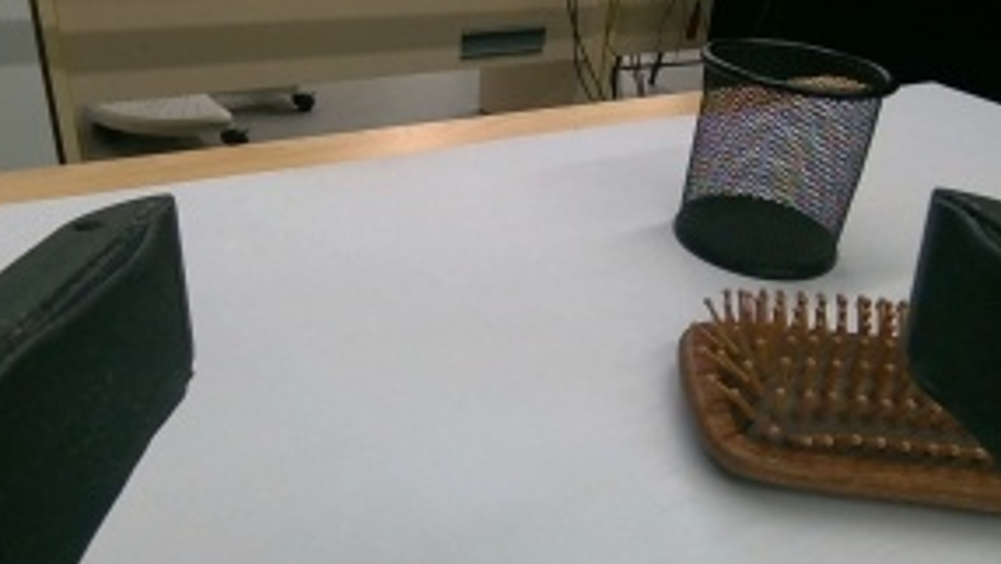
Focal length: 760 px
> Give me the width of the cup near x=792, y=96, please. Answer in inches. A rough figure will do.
Somewhere near 3 inches.
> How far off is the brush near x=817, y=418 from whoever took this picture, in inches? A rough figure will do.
Maybe 10 inches.
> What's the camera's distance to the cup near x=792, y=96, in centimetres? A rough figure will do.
The cup near x=792, y=96 sits about 33 centimetres away.
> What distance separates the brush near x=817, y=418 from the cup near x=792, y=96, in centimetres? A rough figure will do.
Just about 14 centimetres.
